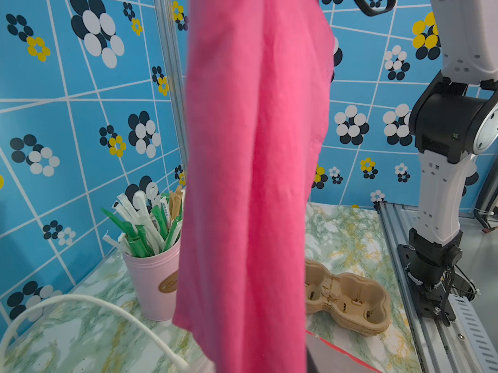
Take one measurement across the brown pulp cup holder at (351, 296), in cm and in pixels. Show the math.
True size ≈ 10.3 cm
Opposite edges: (337, 323), (353, 274)
Size in pixels = √((353 − 337)² + (323 − 274)²) = 52 px
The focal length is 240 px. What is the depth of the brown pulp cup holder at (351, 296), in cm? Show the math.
Depth = focal length × true size ÷ size in pixels = 240 × 10.3 ÷ 52 = 47.5 cm
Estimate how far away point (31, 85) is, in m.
0.437
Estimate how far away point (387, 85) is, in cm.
67.8
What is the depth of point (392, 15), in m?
0.604
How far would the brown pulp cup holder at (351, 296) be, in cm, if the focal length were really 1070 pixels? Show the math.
Depth = focal length × true size ÷ size in pixels = 1070 × 10.3 ÷ 52 = 211.9 cm
